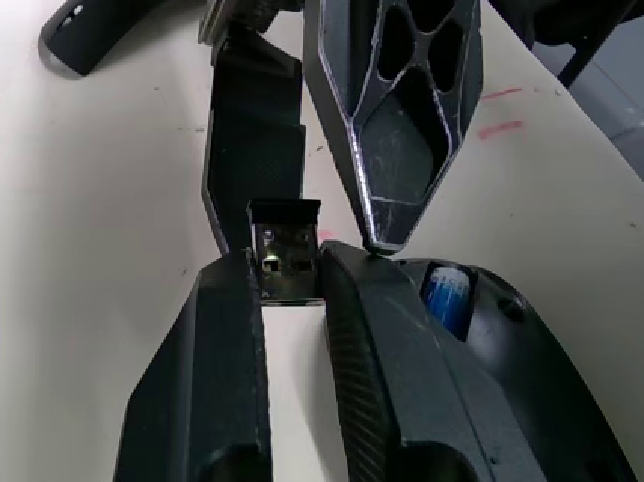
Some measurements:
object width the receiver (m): 0.010
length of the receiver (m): 0.017
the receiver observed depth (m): 0.096
